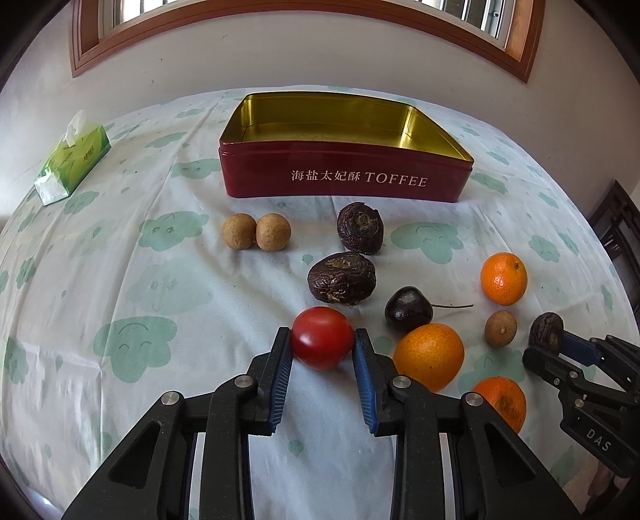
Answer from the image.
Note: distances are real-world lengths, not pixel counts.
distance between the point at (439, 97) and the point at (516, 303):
72.9 centimetres
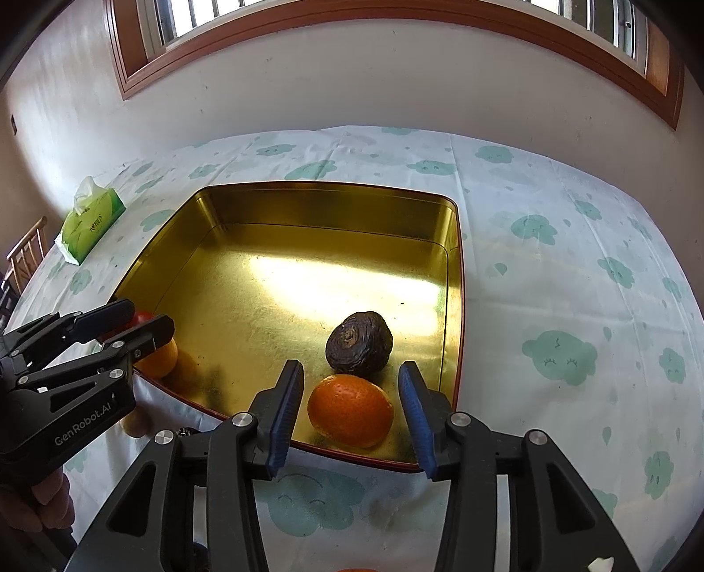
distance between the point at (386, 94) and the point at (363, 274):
45.4 centimetres
